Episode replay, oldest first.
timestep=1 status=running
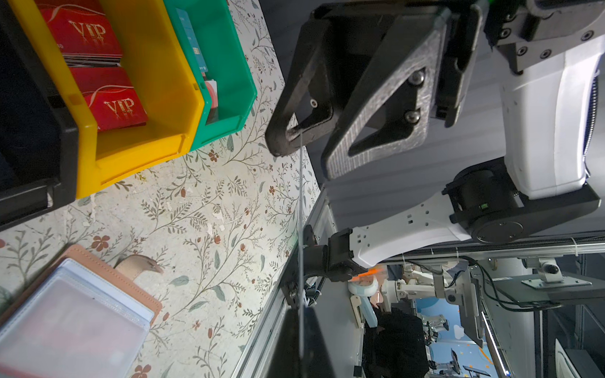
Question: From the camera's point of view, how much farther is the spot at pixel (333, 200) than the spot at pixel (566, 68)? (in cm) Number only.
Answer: 63.3

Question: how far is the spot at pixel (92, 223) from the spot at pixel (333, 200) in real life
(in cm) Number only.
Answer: 67.7

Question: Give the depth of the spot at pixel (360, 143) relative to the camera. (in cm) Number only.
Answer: 13.2

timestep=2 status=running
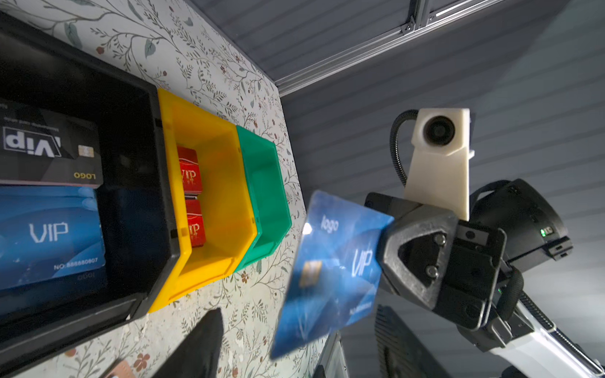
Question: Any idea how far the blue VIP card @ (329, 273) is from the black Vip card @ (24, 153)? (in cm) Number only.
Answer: 22.0

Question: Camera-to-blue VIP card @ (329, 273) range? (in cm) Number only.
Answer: 9.7

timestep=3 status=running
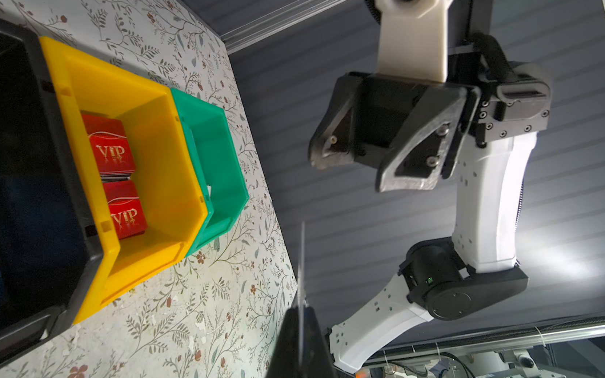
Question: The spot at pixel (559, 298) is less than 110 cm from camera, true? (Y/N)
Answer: Y

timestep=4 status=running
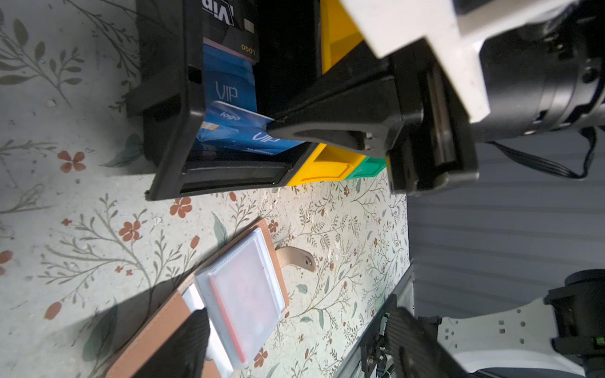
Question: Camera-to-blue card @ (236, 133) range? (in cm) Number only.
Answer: 16.0

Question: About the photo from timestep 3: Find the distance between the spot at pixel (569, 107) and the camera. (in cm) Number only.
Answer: 62.6

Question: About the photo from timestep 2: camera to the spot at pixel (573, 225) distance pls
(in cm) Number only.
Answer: 60.3

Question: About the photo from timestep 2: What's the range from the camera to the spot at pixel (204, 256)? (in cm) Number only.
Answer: 29.5

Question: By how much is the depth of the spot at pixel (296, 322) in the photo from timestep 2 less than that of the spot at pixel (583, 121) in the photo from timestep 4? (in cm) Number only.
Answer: 3.5

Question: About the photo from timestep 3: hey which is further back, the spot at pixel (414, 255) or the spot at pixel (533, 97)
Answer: spot at pixel (414, 255)

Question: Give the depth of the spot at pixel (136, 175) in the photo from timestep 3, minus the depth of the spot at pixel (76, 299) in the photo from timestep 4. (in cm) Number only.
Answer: 13.8

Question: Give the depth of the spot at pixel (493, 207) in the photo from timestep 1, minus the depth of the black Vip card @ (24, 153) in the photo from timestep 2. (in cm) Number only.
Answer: 16.2

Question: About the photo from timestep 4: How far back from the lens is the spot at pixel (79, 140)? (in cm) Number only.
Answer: 13.7

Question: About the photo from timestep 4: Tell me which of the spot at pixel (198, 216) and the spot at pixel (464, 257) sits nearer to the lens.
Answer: spot at pixel (198, 216)

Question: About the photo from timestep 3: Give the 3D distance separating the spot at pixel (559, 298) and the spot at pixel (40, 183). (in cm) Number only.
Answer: 107.1

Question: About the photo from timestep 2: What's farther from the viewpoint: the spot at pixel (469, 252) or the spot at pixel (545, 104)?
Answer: spot at pixel (545, 104)

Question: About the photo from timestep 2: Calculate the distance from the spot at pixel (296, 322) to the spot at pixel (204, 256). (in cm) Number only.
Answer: 24.1

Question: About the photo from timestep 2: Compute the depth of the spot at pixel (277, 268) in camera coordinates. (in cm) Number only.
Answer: 50.5

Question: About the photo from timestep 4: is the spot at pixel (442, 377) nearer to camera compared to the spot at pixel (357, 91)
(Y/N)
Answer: Y

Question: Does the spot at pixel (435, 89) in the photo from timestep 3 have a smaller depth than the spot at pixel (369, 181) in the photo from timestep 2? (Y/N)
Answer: Y

